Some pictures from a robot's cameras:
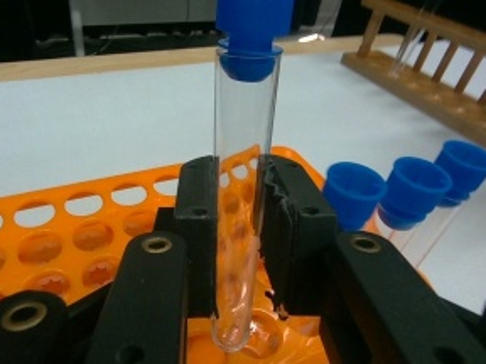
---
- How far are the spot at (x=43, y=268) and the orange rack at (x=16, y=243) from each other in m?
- Approx. 0.020 m.
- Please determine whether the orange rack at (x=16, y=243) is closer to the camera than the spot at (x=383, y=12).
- Yep.
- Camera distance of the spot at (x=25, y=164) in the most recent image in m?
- Approx. 0.257 m.
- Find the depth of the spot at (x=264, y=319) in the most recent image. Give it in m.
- Approx. 0.137 m.
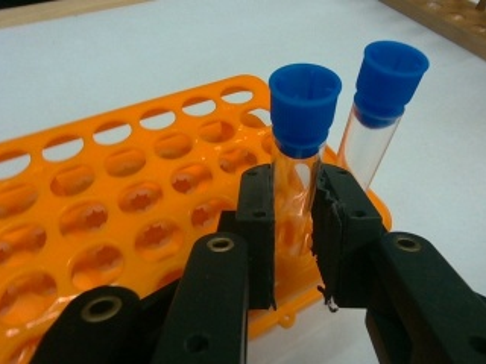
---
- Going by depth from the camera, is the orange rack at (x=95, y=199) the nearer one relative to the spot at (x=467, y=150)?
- Yep.
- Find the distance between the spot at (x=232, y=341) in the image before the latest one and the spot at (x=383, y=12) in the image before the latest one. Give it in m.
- Approx. 0.460 m.
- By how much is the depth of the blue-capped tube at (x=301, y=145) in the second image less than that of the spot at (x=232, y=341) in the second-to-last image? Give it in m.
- 0.037 m.
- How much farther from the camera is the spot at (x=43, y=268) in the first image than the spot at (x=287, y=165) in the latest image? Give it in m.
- 0.065 m.
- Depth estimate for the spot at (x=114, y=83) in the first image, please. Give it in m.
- Approx. 0.374 m.
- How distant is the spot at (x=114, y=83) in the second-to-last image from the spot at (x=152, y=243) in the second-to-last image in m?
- Approx. 0.346 m.
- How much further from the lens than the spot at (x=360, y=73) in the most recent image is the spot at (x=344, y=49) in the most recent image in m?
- Approx. 0.224 m.
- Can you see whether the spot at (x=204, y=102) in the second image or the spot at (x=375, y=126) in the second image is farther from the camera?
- The spot at (x=204, y=102) in the second image.
